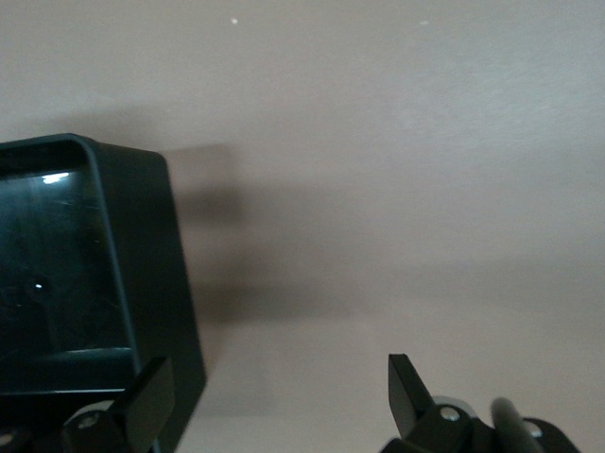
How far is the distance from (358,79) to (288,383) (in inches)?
10.39

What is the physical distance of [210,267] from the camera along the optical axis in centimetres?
31.6

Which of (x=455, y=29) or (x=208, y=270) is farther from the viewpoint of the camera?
(x=208, y=270)

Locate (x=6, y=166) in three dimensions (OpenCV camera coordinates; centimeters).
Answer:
(-22.4, -4.6, 27.2)

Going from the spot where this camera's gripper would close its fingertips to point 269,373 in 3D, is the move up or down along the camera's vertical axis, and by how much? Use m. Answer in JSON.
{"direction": "down", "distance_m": 0.072}

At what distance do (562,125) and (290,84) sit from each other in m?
0.200

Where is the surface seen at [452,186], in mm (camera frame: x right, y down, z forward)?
(112, -32, 278)

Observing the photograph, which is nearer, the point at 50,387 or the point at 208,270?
the point at 208,270

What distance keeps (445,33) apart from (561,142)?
0.378ft

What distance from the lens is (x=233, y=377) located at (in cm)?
33.6

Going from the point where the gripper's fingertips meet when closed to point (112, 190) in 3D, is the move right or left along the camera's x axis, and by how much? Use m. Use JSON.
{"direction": "left", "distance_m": 0.100}

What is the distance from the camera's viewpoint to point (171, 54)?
0.286 metres

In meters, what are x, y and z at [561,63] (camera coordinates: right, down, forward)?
(0.179, -0.114, 0.252)

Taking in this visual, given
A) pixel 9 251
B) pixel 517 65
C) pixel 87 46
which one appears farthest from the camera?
pixel 9 251

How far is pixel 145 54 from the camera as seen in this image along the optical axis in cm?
28.9

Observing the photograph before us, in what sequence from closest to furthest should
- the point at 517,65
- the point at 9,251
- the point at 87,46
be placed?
the point at 517,65
the point at 87,46
the point at 9,251

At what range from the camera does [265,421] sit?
341 millimetres

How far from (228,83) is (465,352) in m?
0.291

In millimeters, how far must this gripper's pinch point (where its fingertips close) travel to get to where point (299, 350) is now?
166

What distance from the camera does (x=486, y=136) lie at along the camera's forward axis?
0.268 m

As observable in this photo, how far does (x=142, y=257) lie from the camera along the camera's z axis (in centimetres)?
23.6

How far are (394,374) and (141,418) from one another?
0.089m

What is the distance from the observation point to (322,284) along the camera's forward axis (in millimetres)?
307

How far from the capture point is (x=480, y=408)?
1.014 feet

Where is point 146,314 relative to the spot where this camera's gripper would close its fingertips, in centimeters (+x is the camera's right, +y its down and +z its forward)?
(-9.0, -0.5, 6.7)

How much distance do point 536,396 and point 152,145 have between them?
38.1cm
